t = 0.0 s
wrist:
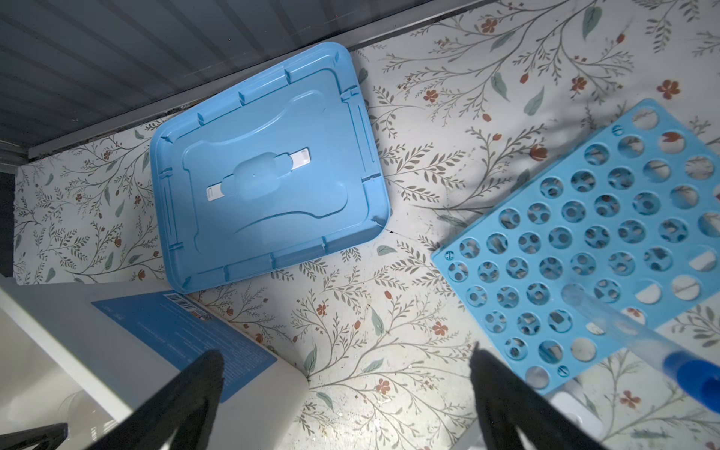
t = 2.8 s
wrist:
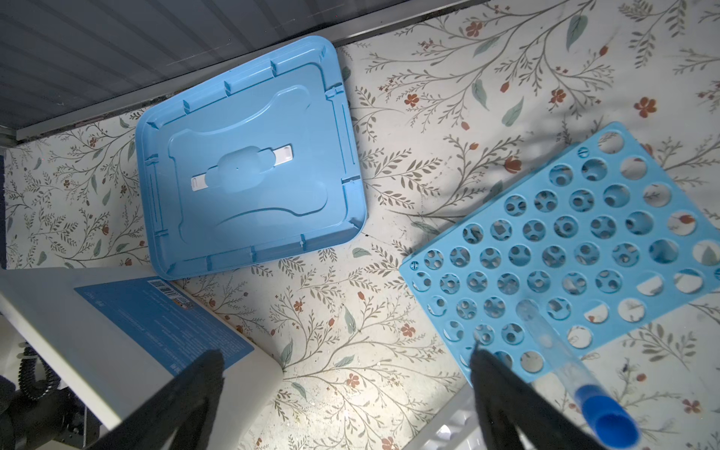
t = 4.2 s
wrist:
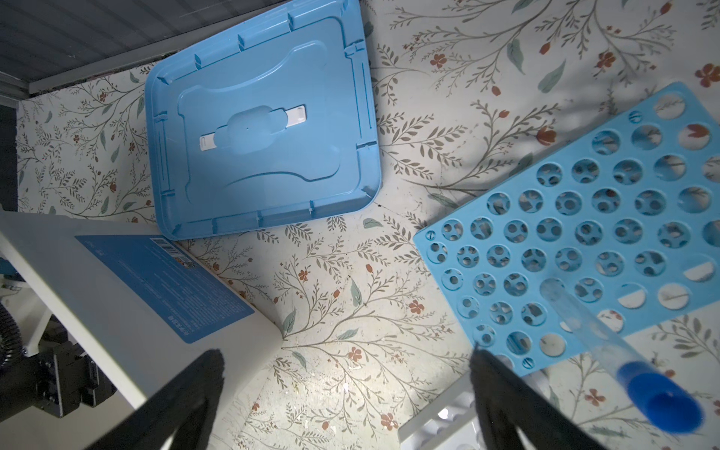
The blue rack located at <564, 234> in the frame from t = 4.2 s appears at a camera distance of 0.187 meters.
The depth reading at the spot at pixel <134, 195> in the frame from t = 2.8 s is 0.412 meters.
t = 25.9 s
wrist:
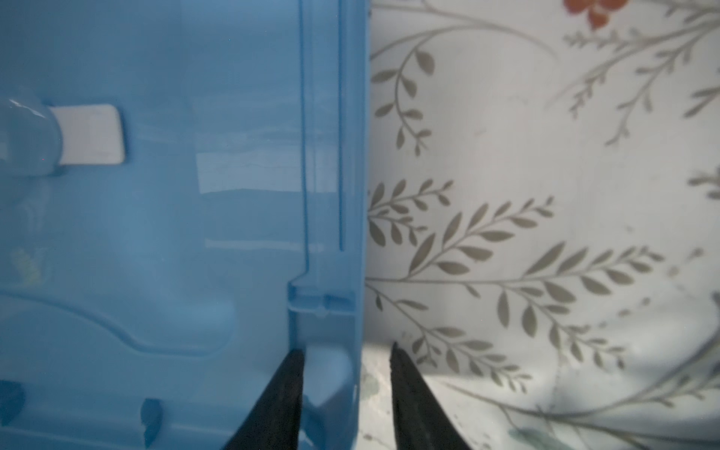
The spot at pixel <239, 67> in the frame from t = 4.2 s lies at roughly 0.339 meters from the camera.
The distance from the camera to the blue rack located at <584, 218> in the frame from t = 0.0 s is 0.200 meters.
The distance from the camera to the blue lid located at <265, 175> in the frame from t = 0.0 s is 0.344 meters.
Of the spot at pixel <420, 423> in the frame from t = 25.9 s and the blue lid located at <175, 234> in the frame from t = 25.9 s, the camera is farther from the blue lid located at <175, 234> in the frame from t = 25.9 s.
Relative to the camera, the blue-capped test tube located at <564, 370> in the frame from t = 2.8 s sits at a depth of 0.136 meters.
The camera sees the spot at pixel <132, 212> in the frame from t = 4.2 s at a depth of 0.408 meters.
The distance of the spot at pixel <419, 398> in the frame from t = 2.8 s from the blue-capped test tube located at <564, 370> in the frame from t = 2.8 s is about 0.188 meters.
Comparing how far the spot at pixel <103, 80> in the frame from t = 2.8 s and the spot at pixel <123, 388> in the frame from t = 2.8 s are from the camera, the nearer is the spot at pixel <123, 388> in the frame from t = 2.8 s.
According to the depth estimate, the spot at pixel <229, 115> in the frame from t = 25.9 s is 0.082 meters from the camera.
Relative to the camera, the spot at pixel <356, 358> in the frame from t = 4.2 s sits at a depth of 0.295 meters.
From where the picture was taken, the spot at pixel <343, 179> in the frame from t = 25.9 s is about 0.080 meters away.
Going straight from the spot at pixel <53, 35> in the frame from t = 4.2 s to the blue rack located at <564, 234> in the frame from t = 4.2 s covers 0.728 meters.
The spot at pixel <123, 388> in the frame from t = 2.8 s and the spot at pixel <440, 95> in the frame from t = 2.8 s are 0.388 meters apart.
